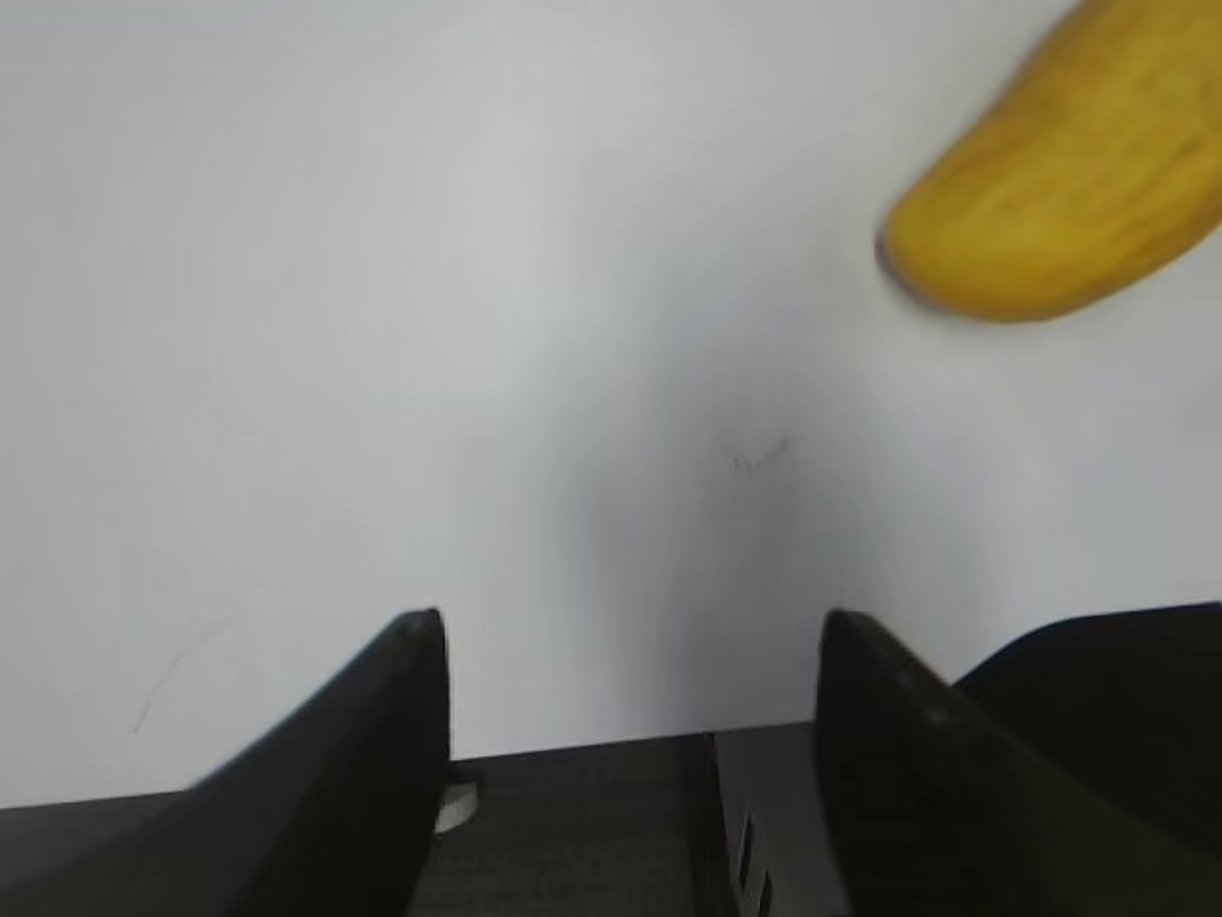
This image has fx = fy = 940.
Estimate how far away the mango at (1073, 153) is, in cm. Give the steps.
Actual size ≈ 5.8 cm
Edge pixels: (1005, 91), (1183, 253)
Size in the image = √((1183 − 1005)² + (253 − 91)²) = 241 px
Depth = focal length × actual size / size in the image = 940 × 5.8 / 241 = 22.6 cm
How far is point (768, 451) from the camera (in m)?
0.27
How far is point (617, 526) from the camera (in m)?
0.27
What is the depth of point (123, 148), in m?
0.24
